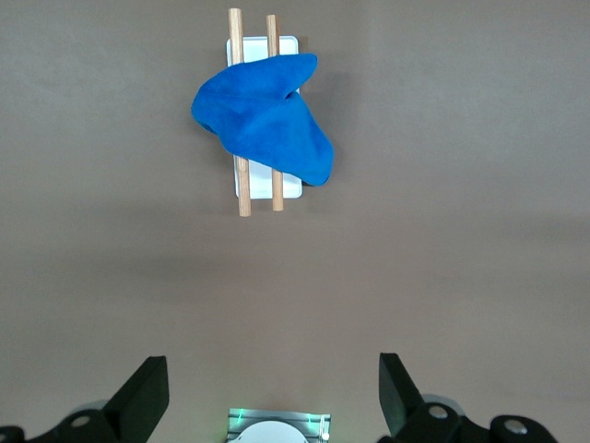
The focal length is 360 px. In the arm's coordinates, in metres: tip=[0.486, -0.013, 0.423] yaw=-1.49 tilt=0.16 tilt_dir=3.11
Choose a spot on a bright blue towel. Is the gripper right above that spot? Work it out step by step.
Bright blue towel: at (251, 105)
Going straight down, the gripper lands at: (295, 200)
Gap right in the picture ≈ -0.047 m
Gap up in the picture ≈ 0.136 m
Picture right, in the arm's axes = (cos(yaw), sin(yaw)) = (cos(-1.49), sin(-1.49)) = (0.081, -0.997)
Picture up, in the arm's axes = (-sin(yaw), cos(yaw)) = (0.997, 0.081)
Move = gap right · picture right + gap up · picture up = -0.047 · (0.081, -0.997) + 0.136 · (0.997, 0.081) = (0.132, 0.058) m
New position = tip + move = (0.486, -0.013) + (0.132, 0.058) = (0.618, 0.045) m
Length of the move = √(0.132² + 0.058²) = 0.144 m
Lined up (within 0.02 m)? 0.144 ≥ 0.02, so no
